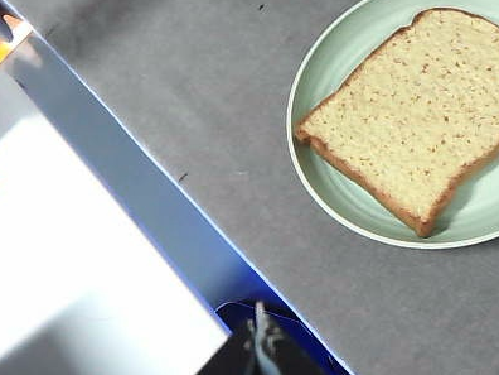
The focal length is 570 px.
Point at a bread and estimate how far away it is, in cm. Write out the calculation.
Position in the image: (432, 105)
Edge pixels: (360, 183), (494, 26)
Span in pixels = √((494 − 360)² + (183 − 26)²) = 206 px
Physical span ≈ 14.0 cm
Distance = focal length × physical span ÷ span in pixels = 570 × 14.0 ÷ 206 = 38.7 cm
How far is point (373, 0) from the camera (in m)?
0.415
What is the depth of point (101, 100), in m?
0.497
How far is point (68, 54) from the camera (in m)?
0.525
